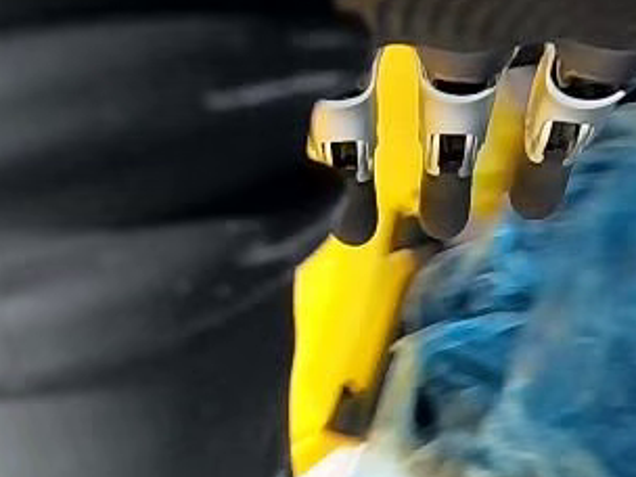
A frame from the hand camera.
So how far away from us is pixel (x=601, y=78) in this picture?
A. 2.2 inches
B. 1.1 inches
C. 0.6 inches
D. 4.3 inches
D
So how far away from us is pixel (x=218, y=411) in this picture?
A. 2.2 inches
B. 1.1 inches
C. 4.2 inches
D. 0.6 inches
A
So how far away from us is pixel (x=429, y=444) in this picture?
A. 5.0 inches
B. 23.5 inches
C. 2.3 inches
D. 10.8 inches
D
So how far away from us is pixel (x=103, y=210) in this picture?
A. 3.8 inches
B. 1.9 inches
B
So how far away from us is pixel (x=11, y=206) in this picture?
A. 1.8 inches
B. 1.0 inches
A
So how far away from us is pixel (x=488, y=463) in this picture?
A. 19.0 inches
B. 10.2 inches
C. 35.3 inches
B
